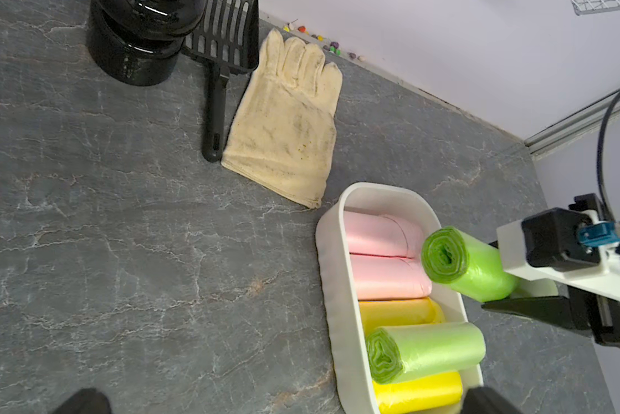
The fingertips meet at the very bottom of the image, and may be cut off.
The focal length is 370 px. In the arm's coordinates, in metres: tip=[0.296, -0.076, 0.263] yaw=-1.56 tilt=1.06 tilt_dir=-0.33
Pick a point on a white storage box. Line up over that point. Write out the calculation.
White storage box: at (329, 283)
Going straight down, the gripper lands at: (112, 412)
Error right in the picture ≈ 0.194 m
Error up in the picture ≈ 0.114 m
Picture right, in the arm's axes = (cos(yaw), sin(yaw)) = (cos(-1.56), sin(-1.56)) = (0.011, -1.000)
Picture up, in the arm's axes = (-sin(yaw), cos(yaw)) = (1.000, 0.011)
Move = error right · picture right + error up · picture up = 0.194 · (0.011, -1.000) + 0.114 · (1.000, 0.011) = (0.116, -0.193) m
New position = tip + move = (0.296, -0.076) + (0.116, -0.193) = (0.412, -0.269) m
Distance to move = √(0.116² + (-0.193)²) = 0.225 m
Lined up already (within 0.02 m)? 0.225 ≥ 0.02, so no
